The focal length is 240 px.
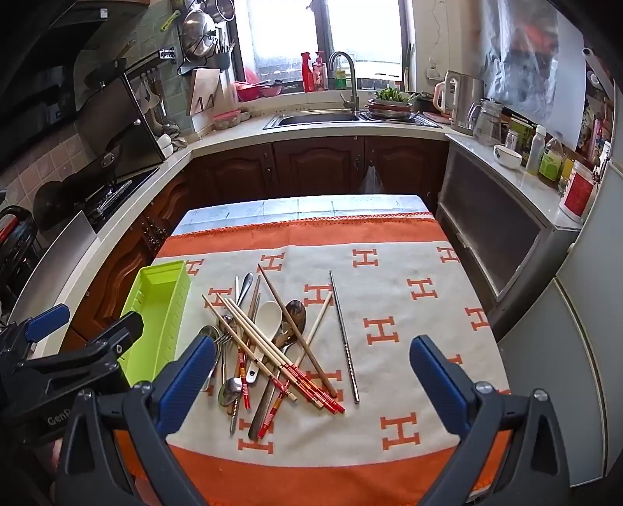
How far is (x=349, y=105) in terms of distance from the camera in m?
1.048

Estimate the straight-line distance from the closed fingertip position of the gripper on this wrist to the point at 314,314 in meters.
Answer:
0.228

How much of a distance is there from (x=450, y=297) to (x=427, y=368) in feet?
1.023

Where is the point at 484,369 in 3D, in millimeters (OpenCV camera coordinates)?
(246, 145, 254)

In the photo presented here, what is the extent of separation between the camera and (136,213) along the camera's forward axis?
532 millimetres

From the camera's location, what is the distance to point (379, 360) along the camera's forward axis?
29.4cm

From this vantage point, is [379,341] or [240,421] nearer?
[240,421]

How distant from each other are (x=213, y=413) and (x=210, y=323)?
0.148 metres

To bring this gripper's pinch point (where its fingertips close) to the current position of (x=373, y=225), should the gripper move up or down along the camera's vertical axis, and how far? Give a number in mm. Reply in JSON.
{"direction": "up", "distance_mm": 128}

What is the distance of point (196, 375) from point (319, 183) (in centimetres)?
96.7

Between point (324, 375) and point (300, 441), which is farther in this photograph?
point (324, 375)

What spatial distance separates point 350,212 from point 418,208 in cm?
17.6

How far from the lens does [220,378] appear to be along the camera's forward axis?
11.36 inches

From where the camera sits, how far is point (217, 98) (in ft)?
3.240

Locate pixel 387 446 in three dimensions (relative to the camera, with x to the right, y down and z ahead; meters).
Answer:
(0.087, 0.207, 0.211)

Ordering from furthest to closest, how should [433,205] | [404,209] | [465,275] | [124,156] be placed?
[433,205], [124,156], [404,209], [465,275]

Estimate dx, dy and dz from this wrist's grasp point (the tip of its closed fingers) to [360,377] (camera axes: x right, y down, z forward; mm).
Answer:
(60, 104, 151)

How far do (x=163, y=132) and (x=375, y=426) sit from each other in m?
1.321

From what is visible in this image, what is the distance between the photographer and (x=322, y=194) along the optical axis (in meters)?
0.996

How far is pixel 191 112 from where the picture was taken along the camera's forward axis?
811mm

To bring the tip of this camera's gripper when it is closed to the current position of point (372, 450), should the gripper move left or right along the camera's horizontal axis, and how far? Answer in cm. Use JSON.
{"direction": "right", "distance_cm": 6.8}

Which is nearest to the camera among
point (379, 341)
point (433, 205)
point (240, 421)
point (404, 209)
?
point (240, 421)

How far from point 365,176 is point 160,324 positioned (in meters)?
0.899

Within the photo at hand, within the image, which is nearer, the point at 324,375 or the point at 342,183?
the point at 324,375

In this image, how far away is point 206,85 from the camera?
815 mm

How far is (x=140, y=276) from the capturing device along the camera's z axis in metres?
0.391

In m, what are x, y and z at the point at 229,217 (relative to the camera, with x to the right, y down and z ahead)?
(-0.210, -0.129, 0.572)
